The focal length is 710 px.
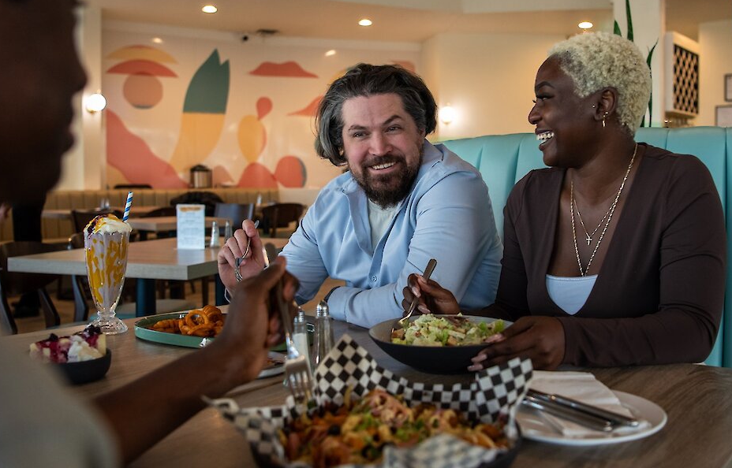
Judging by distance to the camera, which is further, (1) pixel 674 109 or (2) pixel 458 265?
(1) pixel 674 109

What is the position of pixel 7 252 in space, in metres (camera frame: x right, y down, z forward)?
(-1.54, 0.08, 3.12)

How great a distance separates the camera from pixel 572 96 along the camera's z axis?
5.71 feet

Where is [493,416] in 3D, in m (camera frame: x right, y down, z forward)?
(0.15, 0.21, 0.82)

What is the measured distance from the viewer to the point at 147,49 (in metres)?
9.52

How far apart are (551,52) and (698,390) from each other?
1.07 m

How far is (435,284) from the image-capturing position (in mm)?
1446

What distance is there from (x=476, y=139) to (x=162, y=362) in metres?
1.52

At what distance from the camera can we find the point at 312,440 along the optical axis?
0.74m

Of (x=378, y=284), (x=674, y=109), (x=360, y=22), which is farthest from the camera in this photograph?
(x=360, y=22)

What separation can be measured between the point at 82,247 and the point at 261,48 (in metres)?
7.21

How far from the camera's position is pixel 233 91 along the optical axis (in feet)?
33.3

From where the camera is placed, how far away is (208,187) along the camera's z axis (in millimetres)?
9829

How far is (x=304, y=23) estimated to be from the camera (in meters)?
9.40

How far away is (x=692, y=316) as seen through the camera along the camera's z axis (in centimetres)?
134

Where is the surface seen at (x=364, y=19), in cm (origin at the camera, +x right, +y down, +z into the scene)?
(-1, -282, 923)

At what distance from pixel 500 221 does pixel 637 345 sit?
115 centimetres

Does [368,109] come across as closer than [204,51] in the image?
Yes

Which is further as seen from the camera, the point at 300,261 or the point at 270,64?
the point at 270,64

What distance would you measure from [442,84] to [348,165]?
8179mm

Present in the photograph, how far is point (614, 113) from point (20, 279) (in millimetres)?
2609

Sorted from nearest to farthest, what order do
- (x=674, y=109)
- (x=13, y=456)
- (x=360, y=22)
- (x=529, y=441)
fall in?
1. (x=13, y=456)
2. (x=529, y=441)
3. (x=674, y=109)
4. (x=360, y=22)

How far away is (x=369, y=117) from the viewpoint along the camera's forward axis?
198cm
